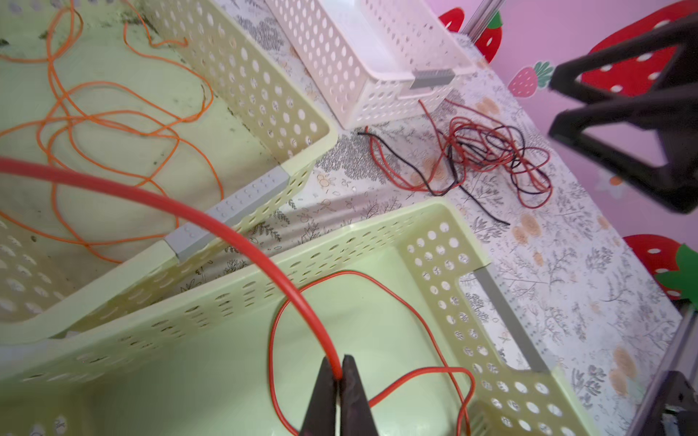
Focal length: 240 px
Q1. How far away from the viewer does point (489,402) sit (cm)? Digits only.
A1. 22.3

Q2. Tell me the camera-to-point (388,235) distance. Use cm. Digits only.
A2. 22.4

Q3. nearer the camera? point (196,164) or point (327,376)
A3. point (327,376)

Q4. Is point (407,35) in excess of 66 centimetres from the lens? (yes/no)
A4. no

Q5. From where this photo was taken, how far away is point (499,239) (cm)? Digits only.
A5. 34.6

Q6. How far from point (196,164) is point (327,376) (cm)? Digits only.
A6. 22.5

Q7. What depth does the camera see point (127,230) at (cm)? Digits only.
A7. 19.0

